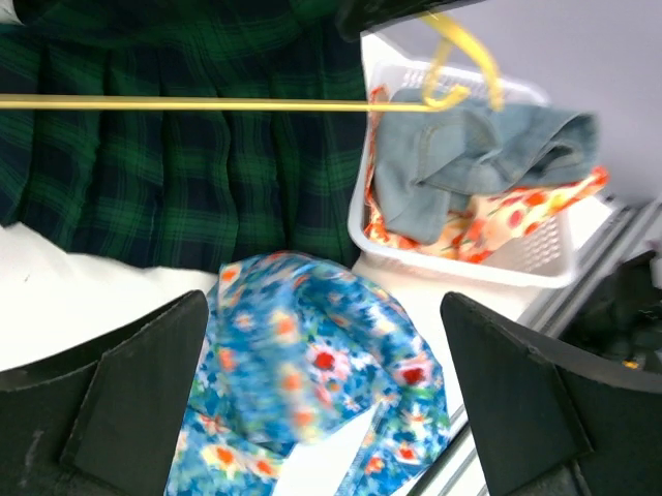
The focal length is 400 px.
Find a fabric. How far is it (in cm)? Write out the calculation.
Position in the image: (438, 159)
Opposite edges: (375, 183), (597, 147)
Apparent size = √((597 - 375)² + (183 - 147)²) = 225 px
Actual size ≈ 27.4 cm
Depth = focal length × actual size / apparent size = 400 × 27.4 / 225 = 48.7 cm
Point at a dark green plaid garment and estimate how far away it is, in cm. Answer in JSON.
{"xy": [191, 190], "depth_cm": 49.3}
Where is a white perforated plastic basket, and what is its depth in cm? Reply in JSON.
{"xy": [539, 258], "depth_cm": 48.5}
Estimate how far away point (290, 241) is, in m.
0.49
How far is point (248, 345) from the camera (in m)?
0.39
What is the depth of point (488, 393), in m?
0.11
